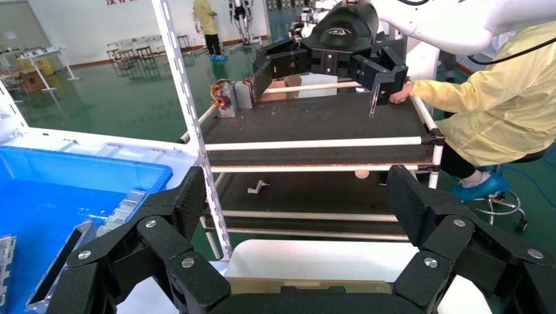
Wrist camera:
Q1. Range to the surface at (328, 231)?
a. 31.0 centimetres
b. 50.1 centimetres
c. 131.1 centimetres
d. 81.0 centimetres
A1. c. 131.1 centimetres

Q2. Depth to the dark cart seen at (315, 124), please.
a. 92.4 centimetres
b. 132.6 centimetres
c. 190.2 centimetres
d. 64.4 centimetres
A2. b. 132.6 centimetres

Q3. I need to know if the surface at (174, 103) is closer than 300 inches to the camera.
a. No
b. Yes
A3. b. Yes

